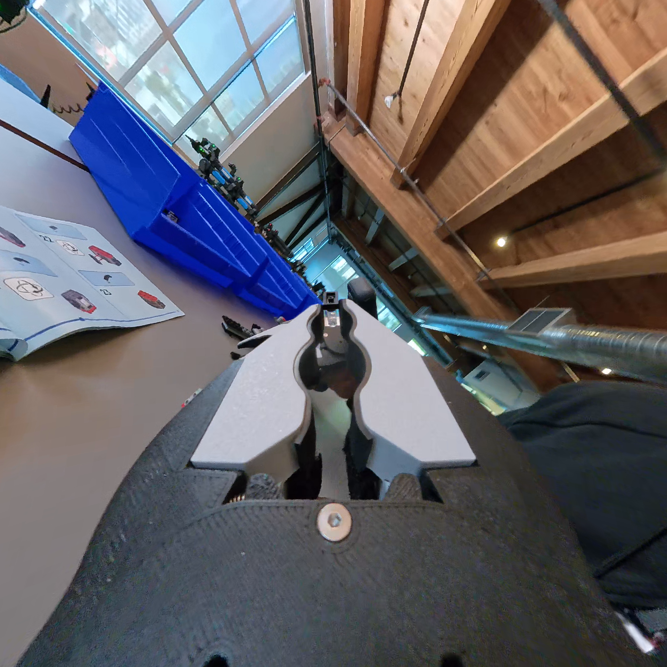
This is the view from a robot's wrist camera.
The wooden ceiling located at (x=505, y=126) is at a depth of 9 ft.
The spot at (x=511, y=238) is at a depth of 13 ft.
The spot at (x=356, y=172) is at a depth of 16 ft.
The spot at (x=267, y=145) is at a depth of 15 ft.
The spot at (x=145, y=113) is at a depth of 9 ft.
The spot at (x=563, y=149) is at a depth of 7 ft.
